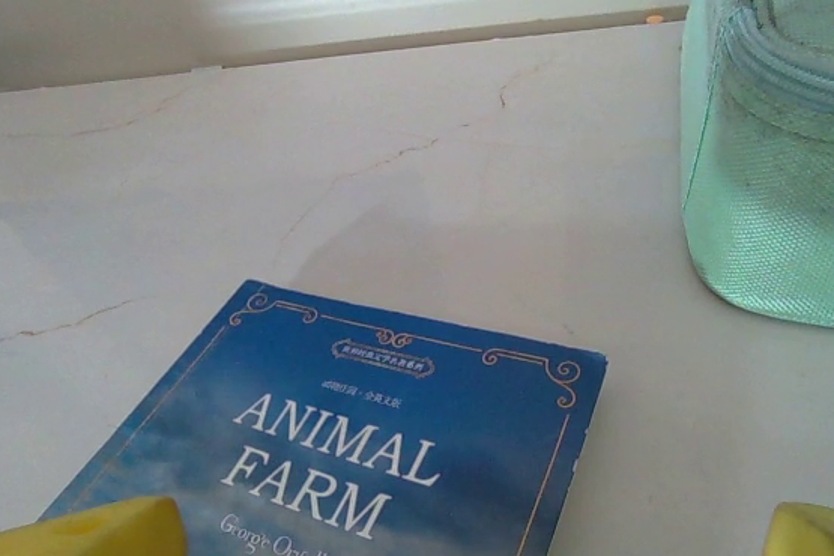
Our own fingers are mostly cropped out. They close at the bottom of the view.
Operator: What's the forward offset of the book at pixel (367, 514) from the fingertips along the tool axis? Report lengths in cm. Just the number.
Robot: 5.2
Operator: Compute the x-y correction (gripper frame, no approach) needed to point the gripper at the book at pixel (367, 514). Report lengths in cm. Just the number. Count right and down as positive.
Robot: [-3.0, 4.9]
